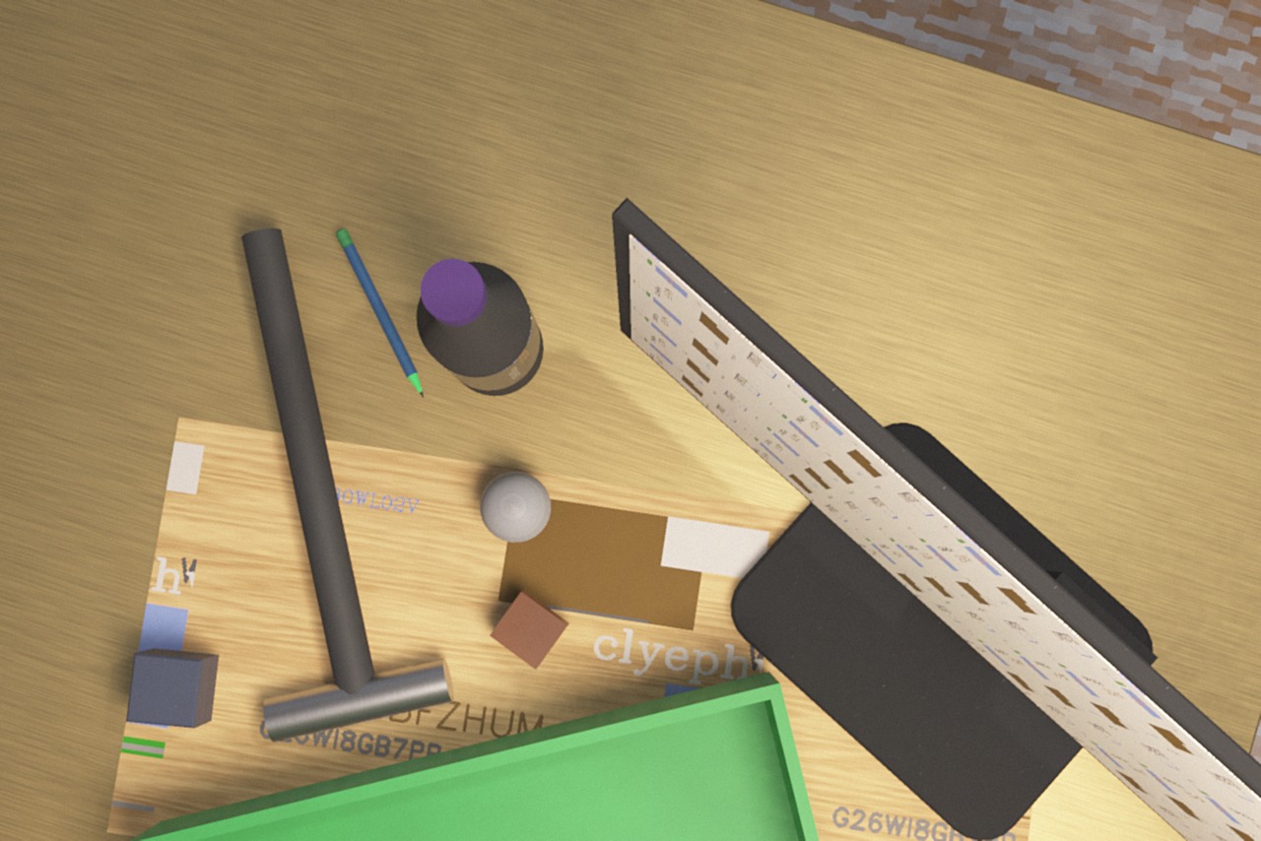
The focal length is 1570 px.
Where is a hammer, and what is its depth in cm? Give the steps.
Position in the image: (323, 532)
Edge pixels: (251, 232), (362, 722)
Span in pixels = √((362 - 251)² + (722 - 232)²) = 502 px
Physical span ≈ 30.3 cm
Distance = focal length · physical span / span in pixels = 1570 · 30.3 / 502 = 94.8 cm
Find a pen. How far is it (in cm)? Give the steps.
Position in the image: (378, 308)
Edge pixels: (339, 229), (423, 397)
Span in pixels = √((423 - 339)² + (397 - 229)²) = 188 px
Physical span ≈ 11.6 cm
Distance = focal length · physical span / span in pixels = 1570 · 11.6 / 188 = 96.9 cm
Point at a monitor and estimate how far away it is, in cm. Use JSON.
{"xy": [948, 565], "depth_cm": 65.3}
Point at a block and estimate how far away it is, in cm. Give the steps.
Position in the image: (529, 629)
Edge pixels: (512, 652), (546, 605)
Span in pixels = √((546 - 512)² + (652 - 605)²) = 58 px
Physical span ≈ 3.4 cm
Distance = focal length · physical span / span in pixels = 1570 · 3.4 / 58 = 92.0 cm
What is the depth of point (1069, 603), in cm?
54.5
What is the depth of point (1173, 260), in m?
0.975
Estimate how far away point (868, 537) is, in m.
0.790
